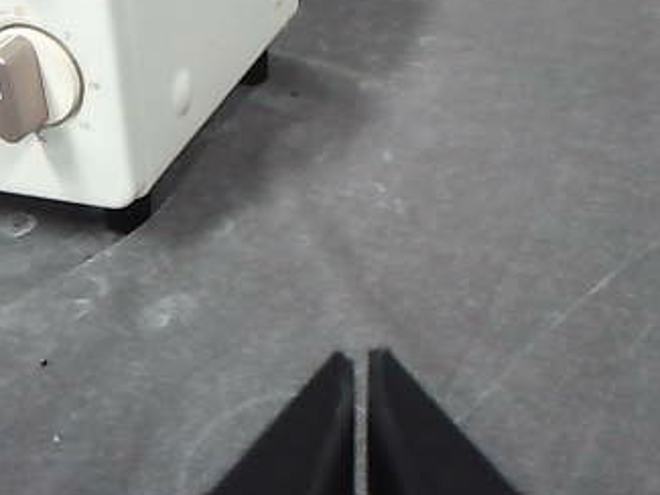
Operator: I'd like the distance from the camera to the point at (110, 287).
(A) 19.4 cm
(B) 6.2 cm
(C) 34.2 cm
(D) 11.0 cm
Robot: C
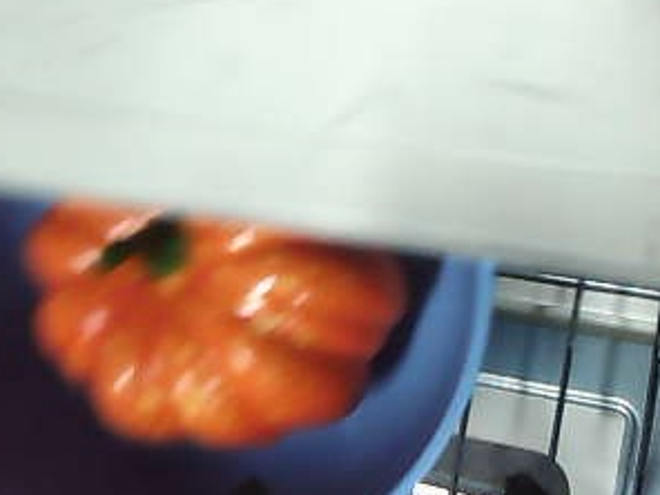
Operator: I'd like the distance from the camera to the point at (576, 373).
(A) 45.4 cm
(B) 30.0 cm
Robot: B
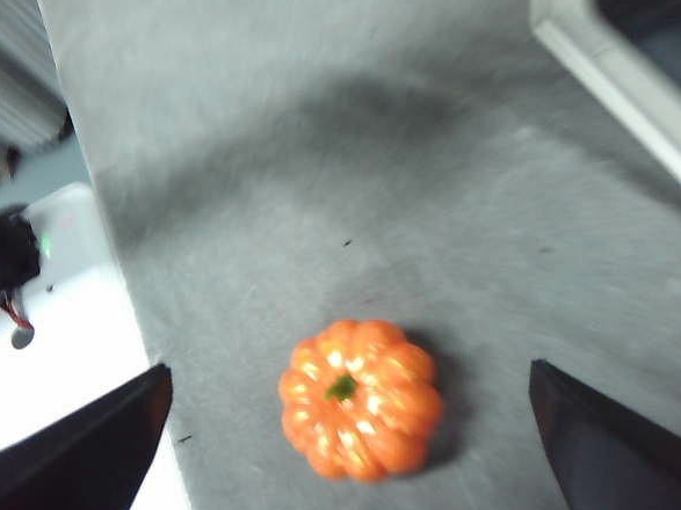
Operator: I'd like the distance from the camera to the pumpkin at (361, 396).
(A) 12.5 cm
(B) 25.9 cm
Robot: B
